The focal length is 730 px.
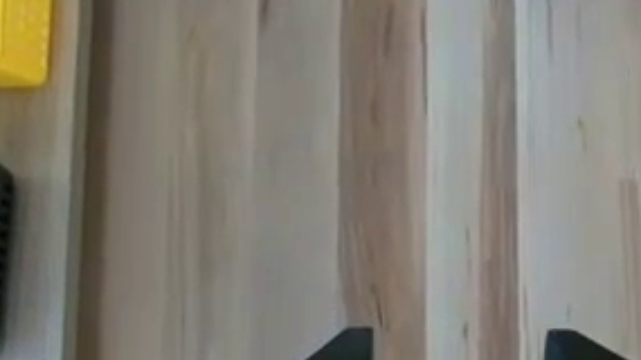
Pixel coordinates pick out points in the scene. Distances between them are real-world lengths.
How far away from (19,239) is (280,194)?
0.391ft

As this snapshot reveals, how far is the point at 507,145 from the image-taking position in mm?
350

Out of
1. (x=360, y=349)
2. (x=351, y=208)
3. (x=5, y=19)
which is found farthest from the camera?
(x=351, y=208)

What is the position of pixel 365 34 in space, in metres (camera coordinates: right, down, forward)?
(0.024, -0.073, 0.375)

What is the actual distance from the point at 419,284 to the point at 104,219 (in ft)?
0.537

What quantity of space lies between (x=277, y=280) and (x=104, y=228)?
94 millimetres

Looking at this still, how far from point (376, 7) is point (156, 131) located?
0.129 metres

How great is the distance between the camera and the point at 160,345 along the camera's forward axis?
366mm

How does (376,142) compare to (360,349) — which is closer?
(360,349)

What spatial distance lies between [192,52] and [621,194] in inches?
8.97

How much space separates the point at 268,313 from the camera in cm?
35.8

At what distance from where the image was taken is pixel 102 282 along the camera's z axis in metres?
0.378

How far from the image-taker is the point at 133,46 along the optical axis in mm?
400

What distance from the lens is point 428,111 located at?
1.186 feet

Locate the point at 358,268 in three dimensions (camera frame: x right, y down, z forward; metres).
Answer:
(0.019, 0.044, 0.354)

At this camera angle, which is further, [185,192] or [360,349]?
[185,192]

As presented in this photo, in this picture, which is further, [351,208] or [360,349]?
[351,208]

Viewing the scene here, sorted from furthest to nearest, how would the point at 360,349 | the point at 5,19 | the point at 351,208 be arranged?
the point at 351,208
the point at 5,19
the point at 360,349

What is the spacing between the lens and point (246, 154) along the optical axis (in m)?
0.376

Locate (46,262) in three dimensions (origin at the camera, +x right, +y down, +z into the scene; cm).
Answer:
(-12.1, 3.7, 33.8)

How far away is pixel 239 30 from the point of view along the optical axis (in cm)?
39.0

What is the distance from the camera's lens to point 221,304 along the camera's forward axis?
364 millimetres

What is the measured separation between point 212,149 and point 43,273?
9.9 cm
